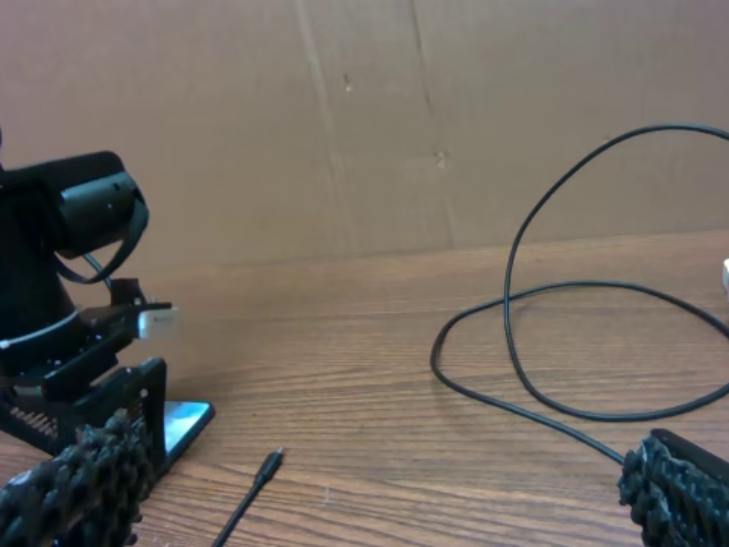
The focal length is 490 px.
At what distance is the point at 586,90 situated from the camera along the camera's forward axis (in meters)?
0.518

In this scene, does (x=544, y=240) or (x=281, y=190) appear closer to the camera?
(x=544, y=240)

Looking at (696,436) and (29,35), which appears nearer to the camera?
(696,436)

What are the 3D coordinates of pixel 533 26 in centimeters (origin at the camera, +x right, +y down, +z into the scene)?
(18.2, -26.5, 51.2)

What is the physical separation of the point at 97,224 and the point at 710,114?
1.895ft

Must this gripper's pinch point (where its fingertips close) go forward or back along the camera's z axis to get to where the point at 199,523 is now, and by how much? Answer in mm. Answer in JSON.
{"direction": "forward", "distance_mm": 243}

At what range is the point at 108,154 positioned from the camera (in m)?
0.377

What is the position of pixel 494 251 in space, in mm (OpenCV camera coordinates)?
(165, -28, 614)

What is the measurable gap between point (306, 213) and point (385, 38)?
259mm

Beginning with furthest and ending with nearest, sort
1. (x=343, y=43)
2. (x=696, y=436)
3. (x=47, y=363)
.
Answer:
1. (x=343, y=43)
2. (x=47, y=363)
3. (x=696, y=436)

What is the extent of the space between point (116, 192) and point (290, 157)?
1.120ft

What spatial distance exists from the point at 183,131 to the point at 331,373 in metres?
0.465

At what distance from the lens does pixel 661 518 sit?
8.5cm

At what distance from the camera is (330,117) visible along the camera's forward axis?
0.641 m

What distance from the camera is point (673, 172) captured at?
52.0cm

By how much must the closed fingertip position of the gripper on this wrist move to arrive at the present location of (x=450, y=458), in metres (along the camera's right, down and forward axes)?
(0.052, 0.091, 0.236)

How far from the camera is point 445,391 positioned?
1.293ft

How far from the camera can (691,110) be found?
1.607ft

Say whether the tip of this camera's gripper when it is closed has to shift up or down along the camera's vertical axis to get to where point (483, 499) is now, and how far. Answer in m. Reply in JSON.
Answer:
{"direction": "down", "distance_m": 0.104}

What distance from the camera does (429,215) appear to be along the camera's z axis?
648 millimetres

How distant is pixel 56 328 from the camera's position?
13.64 inches

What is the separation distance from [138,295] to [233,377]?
0.121 m

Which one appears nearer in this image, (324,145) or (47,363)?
(47,363)

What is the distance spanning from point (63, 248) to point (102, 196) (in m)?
0.044

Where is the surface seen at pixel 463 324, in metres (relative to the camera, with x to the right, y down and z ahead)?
(0.098, 0.050, 0.477)

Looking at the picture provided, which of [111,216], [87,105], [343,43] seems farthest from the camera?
[87,105]

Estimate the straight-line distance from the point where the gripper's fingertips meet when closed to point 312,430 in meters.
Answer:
0.316
